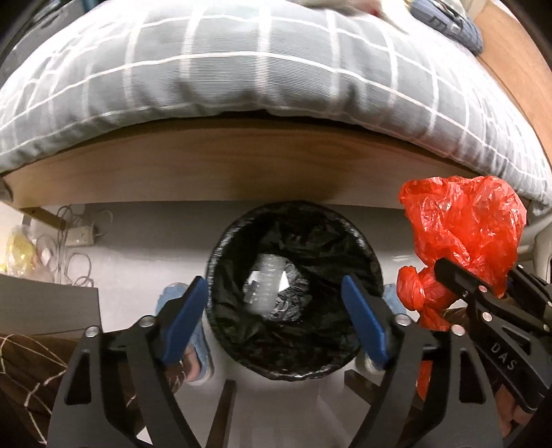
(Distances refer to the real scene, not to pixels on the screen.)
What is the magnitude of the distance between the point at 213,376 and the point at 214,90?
2.030 ft

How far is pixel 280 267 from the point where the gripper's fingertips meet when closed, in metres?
0.42

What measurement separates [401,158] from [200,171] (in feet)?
0.78

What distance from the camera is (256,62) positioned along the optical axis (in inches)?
3.90

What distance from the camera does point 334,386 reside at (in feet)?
1.56

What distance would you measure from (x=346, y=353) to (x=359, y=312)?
25.1 cm

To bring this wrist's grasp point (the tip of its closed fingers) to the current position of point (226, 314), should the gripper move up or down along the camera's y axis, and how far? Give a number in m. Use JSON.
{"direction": "down", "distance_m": 0.111}

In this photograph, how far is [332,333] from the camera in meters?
0.33

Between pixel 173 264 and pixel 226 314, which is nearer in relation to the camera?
pixel 226 314

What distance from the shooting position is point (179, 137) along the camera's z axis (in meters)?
0.17

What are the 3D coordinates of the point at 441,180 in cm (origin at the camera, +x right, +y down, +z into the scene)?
(14.6, -4.0, 13.9)

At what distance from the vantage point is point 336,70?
107mm

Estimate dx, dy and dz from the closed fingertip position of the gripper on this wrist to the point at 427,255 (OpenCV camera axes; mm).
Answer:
(125, -11, 8)

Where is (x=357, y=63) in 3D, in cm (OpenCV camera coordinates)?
(5.7, -11.1, 10.4)

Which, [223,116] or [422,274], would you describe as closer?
[422,274]

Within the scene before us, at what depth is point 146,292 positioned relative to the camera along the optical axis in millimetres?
495

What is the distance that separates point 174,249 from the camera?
53.6cm

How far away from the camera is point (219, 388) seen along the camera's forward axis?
0.45 m

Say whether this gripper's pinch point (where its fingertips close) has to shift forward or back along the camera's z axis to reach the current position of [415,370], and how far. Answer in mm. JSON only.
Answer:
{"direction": "back", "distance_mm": 85}

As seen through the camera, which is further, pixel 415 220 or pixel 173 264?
pixel 173 264

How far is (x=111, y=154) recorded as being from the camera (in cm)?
18.0

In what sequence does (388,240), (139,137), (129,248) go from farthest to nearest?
(388,240), (129,248), (139,137)

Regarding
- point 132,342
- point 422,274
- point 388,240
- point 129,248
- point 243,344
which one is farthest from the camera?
point 388,240

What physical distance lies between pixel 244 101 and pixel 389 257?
633 mm

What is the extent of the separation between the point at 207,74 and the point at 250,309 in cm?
50.8

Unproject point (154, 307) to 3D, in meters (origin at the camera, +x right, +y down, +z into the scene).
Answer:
(-0.330, 0.225, 0.487)

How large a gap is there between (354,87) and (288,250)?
16.12 inches
